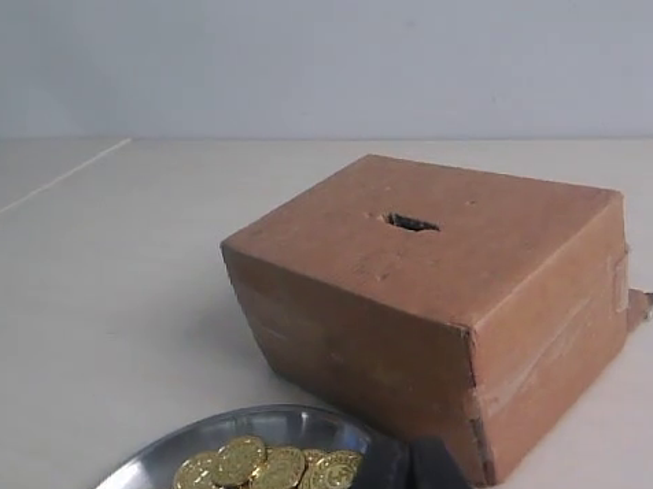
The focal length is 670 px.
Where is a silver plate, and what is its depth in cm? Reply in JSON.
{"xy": [294, 425], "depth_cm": 40.1}
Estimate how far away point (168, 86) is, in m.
0.85
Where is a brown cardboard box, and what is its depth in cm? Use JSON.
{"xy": [446, 302], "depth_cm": 30.7}
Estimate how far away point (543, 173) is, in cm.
62.9
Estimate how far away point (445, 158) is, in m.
0.70
